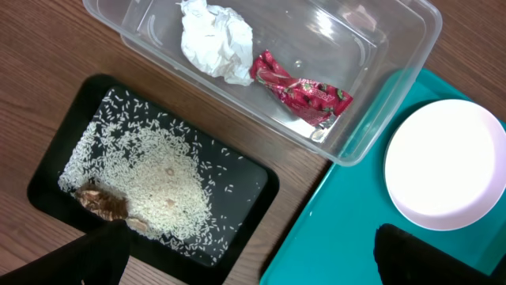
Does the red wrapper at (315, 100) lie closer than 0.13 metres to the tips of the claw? No
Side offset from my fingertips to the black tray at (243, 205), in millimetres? Left: 16 millimetres
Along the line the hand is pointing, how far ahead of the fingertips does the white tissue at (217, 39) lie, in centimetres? 25.6 centimetres
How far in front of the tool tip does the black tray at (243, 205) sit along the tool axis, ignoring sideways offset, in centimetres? 21.9 centimetres
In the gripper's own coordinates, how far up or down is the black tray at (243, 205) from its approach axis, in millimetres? Down: 168 millimetres
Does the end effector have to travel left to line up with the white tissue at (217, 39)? Yes
